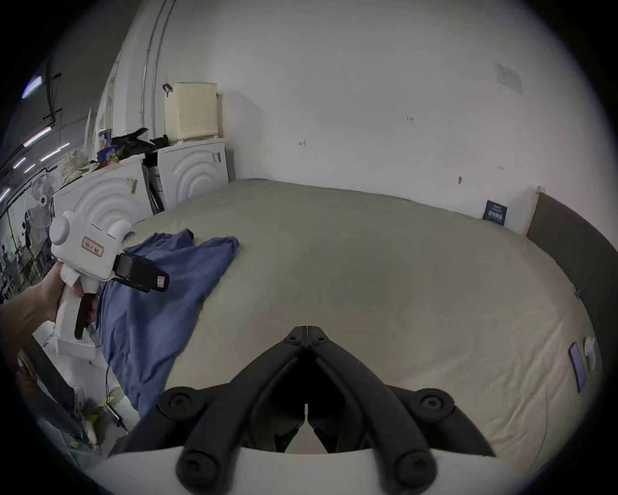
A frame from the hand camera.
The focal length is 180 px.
Looking at the spot at (370, 232) and the spot at (316, 319), the camera sits closer to the spot at (316, 319).
Judging by eye, the spot at (238, 130) is 46.3 inches from the camera.
Comparing how far the spot at (245, 125) and the spot at (327, 314) are from the camera, the farther is the spot at (245, 125).
From the viewpoint of this photo, the spot at (182, 248) is 15.7 inches away.
The estimated depth of the spot at (381, 234) from the camera is 20.3 inches.
